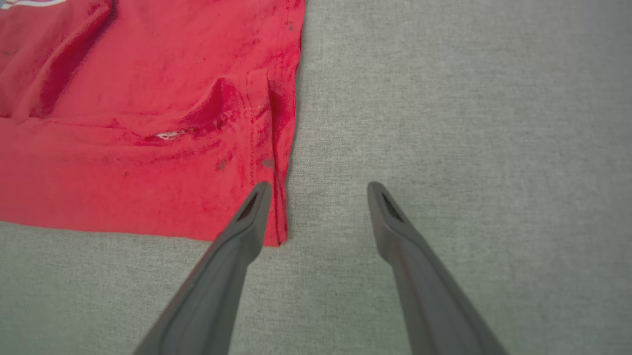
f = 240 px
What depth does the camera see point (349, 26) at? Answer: Around 179 mm
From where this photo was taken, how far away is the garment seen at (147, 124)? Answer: Around 169 mm
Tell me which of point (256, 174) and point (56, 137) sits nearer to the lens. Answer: Point (256, 174)
